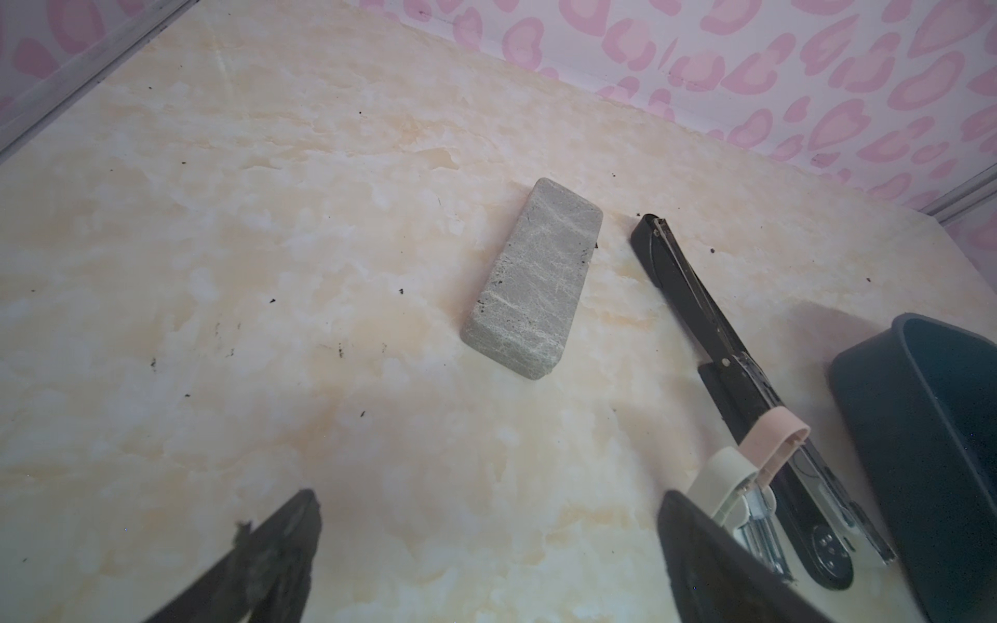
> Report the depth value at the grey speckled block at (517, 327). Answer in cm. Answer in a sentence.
From the viewpoint of this photo, the grey speckled block at (517, 327) is 22.3 cm away.
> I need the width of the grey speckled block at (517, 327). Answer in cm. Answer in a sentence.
Measured across, the grey speckled block at (517, 327) comes to 6.4 cm.
